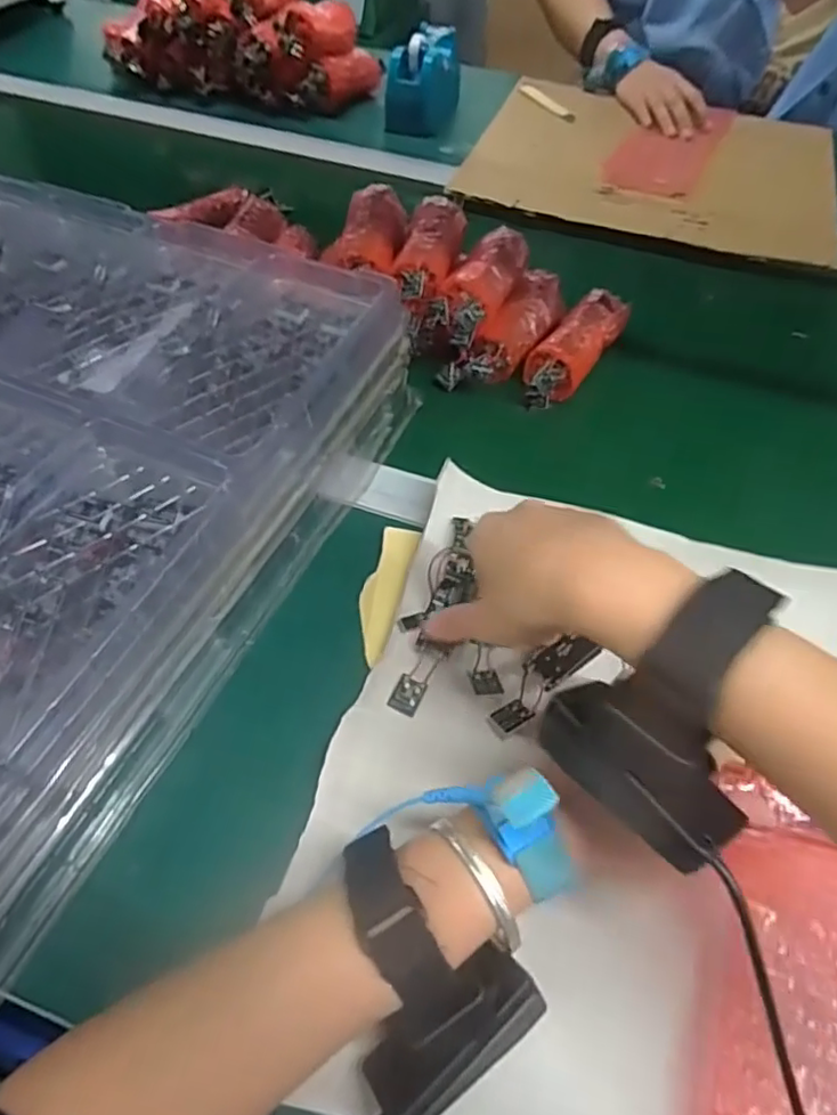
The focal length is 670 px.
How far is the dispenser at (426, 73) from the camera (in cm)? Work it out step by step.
Edges: (427, 23), (419, 137)
Actual span ≈ 13.7 cm
Span in pixels = sqrt((427 - 419)^2 + (137 - 23)^2) = 114 px
Distance = focal length * actual span / span in pixels = 670 * 13.7 / 114 = 80.5 cm
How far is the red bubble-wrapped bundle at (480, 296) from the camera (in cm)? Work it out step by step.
Edges: (523, 237), (447, 335)
Actual span ≈ 9.5 cm
Span in pixels = sqrt((523 - 447)^2 + (335 - 237)^2) = 124 px
Distance = focal length * actual span / span in pixels = 670 * 9.5 / 124 = 51.3 cm
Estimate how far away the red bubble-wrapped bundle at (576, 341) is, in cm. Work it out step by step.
Edges: (614, 295), (527, 406)
Actual span ≈ 11.1 cm
Span in pixels = sqrt((614 - 527)^2 + (406 - 295)^2) = 141 px
Distance = focal length * actual span / span in pixels = 670 * 11.1 / 141 = 52.7 cm
